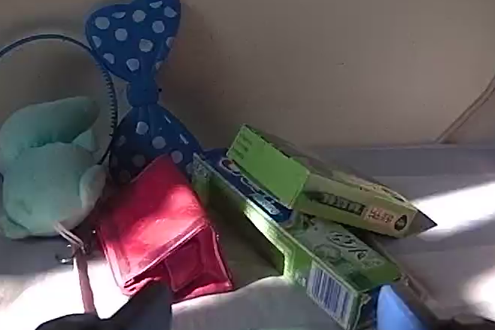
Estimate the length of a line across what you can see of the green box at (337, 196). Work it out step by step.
True size ≈ 14.7 cm
Edge pixels: (230, 147), (408, 229)
Size in the image = √((408 − 230)² + (229 − 147)²) = 196 px
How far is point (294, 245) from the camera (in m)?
0.352
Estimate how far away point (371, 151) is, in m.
0.564
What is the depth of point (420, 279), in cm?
37.3
